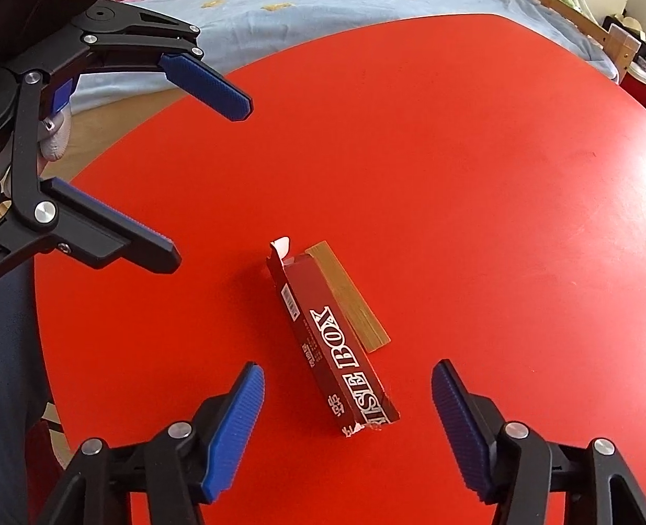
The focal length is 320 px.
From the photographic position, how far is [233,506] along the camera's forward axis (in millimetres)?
109

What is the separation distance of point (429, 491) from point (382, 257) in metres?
0.116

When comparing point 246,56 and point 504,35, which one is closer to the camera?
point 504,35

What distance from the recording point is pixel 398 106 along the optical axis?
22.5 cm

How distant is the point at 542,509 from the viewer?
37mm

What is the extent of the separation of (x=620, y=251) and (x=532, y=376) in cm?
12.8

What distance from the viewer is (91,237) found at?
0.271 feet

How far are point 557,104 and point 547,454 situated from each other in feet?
1.093

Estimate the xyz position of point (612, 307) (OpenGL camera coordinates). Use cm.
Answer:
(17.7, -2.3, -13.6)

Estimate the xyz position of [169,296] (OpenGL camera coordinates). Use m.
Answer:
(-0.084, -0.017, -0.162)

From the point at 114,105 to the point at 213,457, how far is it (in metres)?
0.721

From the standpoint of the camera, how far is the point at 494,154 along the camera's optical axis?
0.196m

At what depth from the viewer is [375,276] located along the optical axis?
6.23 inches

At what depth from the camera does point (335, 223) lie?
0.574ft

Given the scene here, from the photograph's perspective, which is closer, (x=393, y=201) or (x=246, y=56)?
(x=393, y=201)

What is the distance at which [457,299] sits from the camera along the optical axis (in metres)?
0.149

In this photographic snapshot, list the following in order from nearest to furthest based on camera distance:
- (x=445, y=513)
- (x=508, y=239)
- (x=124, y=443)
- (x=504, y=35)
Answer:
(x=445, y=513) → (x=124, y=443) → (x=508, y=239) → (x=504, y=35)

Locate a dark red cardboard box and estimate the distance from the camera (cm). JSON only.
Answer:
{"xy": [333, 346], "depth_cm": 12.7}
